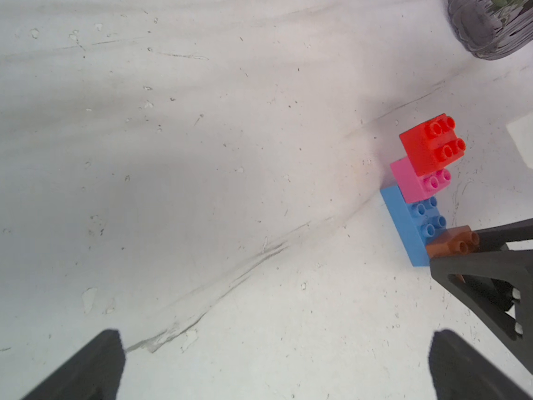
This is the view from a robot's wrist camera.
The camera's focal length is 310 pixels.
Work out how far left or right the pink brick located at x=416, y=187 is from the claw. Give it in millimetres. 98mm to the right
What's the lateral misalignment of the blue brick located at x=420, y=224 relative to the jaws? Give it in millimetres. 107mm to the right
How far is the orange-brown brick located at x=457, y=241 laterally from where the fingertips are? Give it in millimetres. 129mm to the right
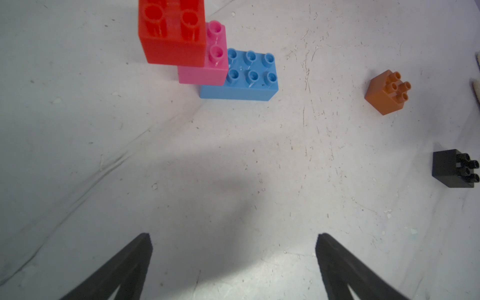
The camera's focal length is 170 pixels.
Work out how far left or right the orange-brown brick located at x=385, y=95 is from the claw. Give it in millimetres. 161mm to the right
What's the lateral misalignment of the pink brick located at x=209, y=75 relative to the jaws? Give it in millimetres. 18mm to the left
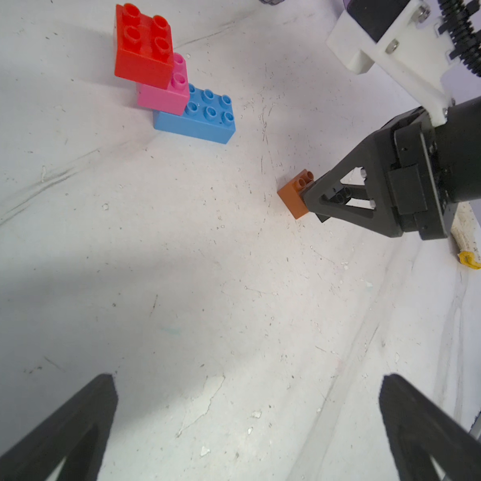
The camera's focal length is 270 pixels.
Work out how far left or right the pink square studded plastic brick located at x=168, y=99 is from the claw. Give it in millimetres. 57mm to the left
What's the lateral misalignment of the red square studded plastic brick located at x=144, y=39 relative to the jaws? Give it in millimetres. 63mm to the left
